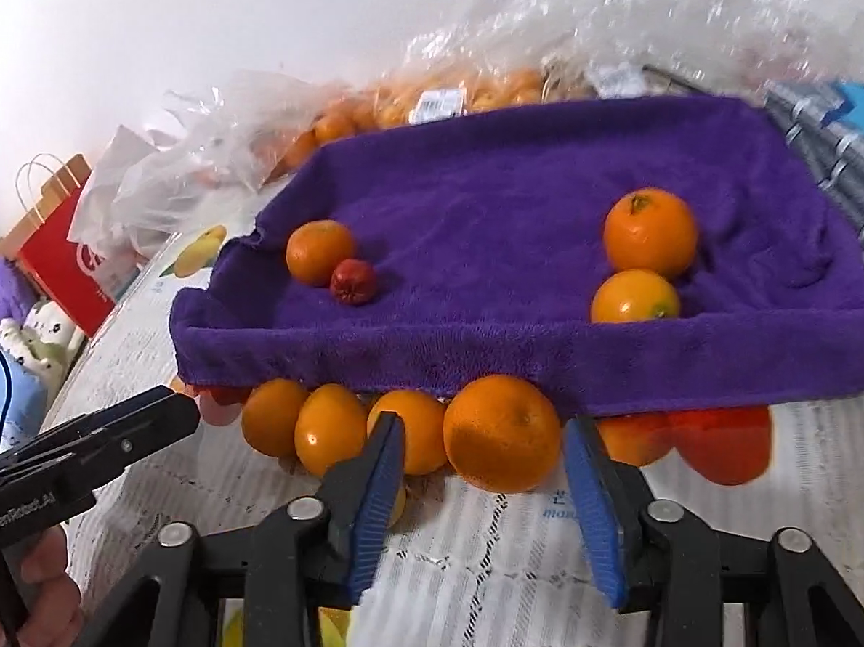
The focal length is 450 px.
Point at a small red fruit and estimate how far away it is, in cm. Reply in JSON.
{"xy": [355, 280], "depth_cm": 22.1}
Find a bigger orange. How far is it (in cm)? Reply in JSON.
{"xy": [501, 428], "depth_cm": 13.4}
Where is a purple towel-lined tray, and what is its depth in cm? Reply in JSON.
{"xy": [476, 218], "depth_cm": 26.0}
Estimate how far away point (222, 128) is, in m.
0.295
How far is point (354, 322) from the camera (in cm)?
22.5
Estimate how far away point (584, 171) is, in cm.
27.0
